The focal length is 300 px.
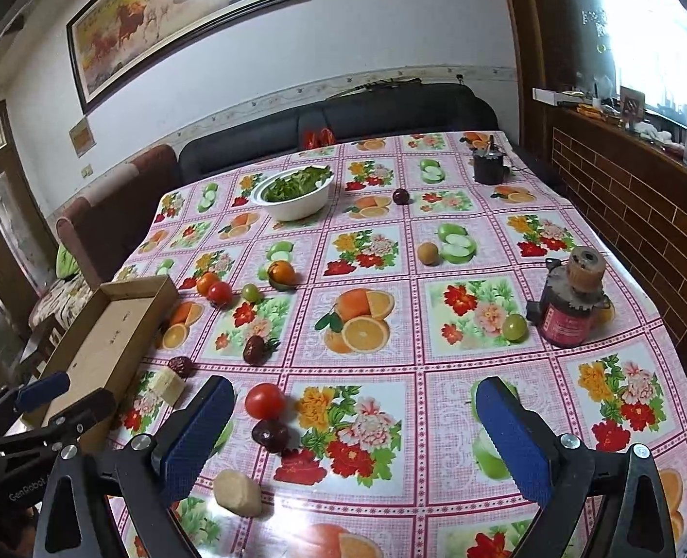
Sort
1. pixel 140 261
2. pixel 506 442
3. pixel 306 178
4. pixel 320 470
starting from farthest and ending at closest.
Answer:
pixel 140 261, pixel 306 178, pixel 320 470, pixel 506 442

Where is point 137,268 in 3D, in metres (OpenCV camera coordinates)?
(-0.426, -0.026, 0.513)

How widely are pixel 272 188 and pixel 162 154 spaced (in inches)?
65.34

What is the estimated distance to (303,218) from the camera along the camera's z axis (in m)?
0.50

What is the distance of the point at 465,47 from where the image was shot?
4.118 feet

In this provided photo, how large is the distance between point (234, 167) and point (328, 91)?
2.322 ft

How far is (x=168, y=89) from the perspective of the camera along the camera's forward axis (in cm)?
145.3

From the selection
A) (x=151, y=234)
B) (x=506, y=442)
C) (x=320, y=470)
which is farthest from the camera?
(x=151, y=234)

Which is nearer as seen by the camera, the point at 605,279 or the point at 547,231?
the point at 605,279

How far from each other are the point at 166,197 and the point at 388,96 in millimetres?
1249

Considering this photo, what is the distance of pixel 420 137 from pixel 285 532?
71.2cm

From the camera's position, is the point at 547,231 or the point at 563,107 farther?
the point at 563,107

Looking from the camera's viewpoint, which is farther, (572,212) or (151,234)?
(151,234)

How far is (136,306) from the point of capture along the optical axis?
405mm

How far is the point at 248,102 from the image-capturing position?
5.098ft

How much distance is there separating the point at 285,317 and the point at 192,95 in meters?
1.95

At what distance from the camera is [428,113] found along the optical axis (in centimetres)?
134.6

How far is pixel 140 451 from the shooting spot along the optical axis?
57mm

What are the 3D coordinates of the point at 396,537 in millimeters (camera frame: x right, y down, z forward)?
(32, 164, 135)

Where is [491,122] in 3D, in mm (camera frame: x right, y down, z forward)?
(798, -873, 1334)

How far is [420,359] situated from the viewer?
9.82 inches

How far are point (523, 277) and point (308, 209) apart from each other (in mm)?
334

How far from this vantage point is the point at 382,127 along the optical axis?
1397mm
